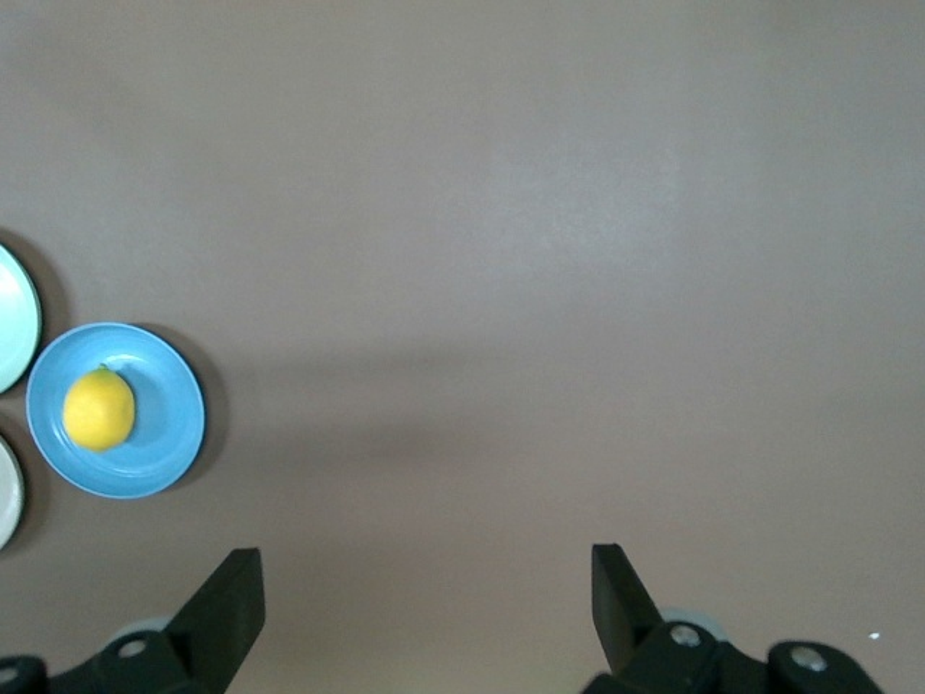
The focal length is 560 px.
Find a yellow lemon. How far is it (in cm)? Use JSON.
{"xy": [100, 409], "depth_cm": 57.7}
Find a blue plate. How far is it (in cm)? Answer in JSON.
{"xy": [168, 418], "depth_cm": 62.5}
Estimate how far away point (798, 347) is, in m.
0.596
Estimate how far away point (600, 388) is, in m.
0.610
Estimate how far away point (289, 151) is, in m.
0.590
